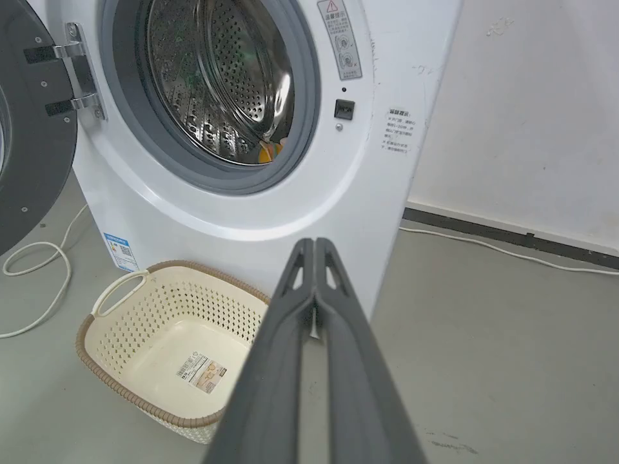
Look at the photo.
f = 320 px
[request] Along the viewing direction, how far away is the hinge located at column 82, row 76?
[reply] Approximately 463 mm
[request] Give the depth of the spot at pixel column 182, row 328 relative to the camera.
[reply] Approximately 670 mm
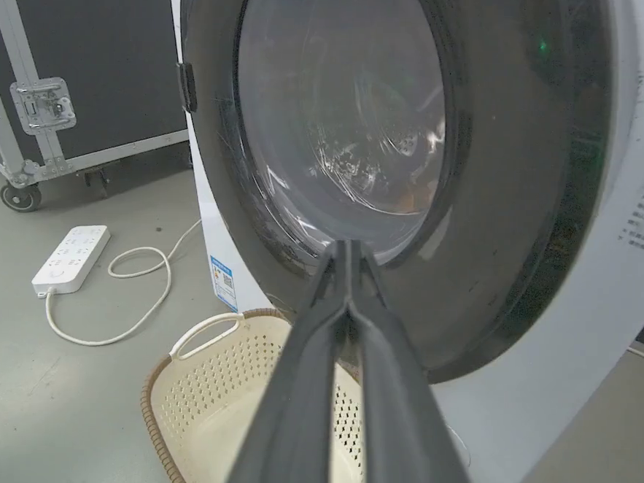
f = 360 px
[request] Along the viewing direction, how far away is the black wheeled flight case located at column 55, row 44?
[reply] Approximately 870 mm
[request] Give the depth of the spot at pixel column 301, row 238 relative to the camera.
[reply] Approximately 464 mm
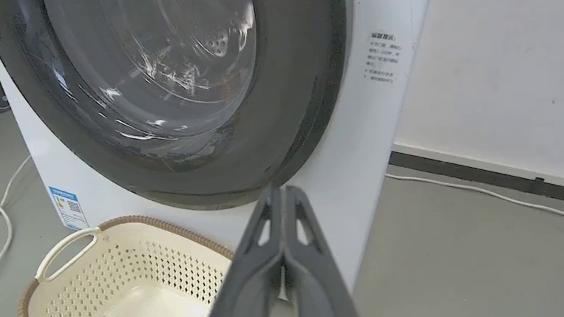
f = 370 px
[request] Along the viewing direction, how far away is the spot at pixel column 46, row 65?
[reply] Approximately 487 mm
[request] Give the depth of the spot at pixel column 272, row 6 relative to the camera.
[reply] Approximately 342 mm
